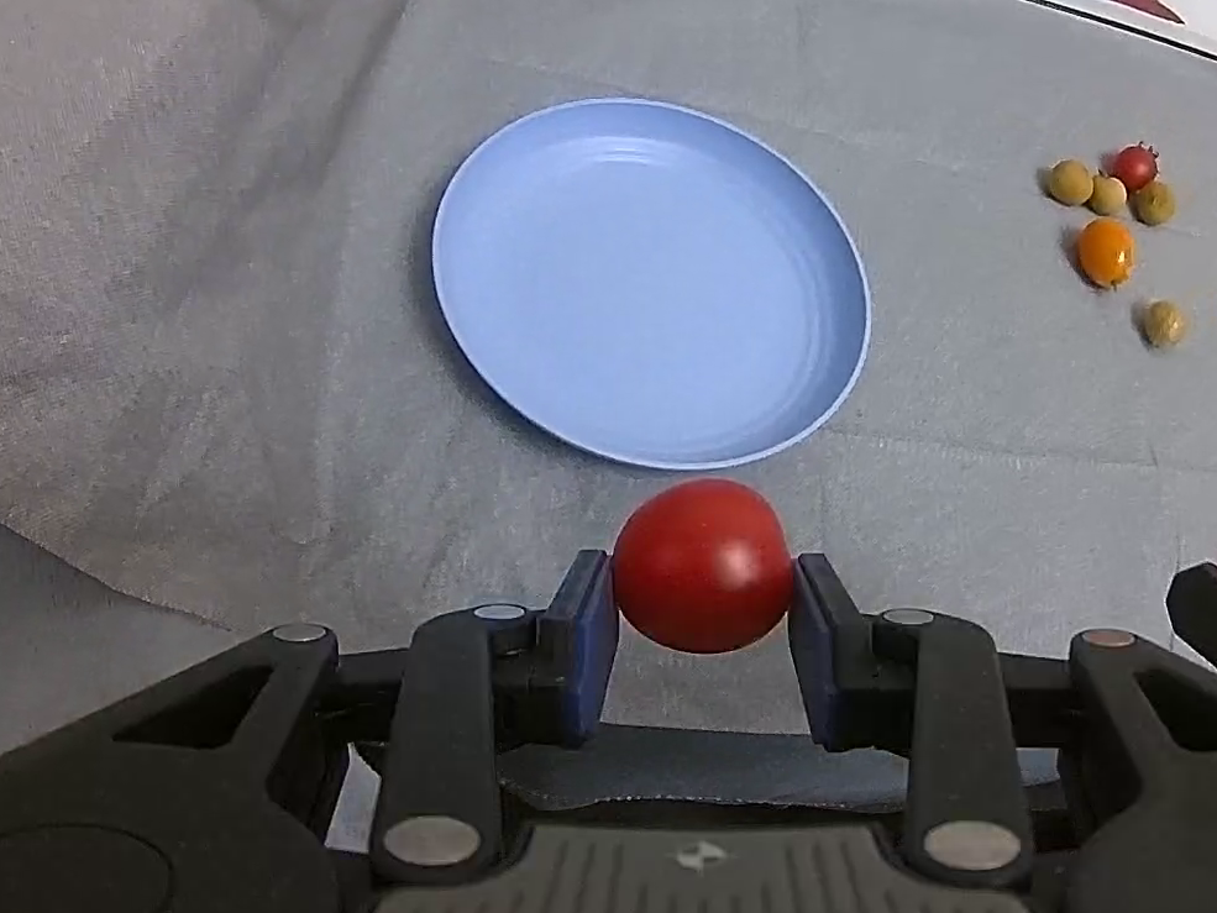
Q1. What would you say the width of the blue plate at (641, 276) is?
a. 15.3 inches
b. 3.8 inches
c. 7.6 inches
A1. c.

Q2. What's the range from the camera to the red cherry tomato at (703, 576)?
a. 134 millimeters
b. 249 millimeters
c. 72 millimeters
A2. a.

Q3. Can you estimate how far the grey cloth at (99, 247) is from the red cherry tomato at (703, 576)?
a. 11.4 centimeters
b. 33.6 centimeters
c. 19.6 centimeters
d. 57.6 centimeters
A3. c.

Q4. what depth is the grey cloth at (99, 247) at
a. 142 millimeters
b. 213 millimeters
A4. b.

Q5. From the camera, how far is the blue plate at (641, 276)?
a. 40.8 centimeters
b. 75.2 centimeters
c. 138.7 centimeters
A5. a.

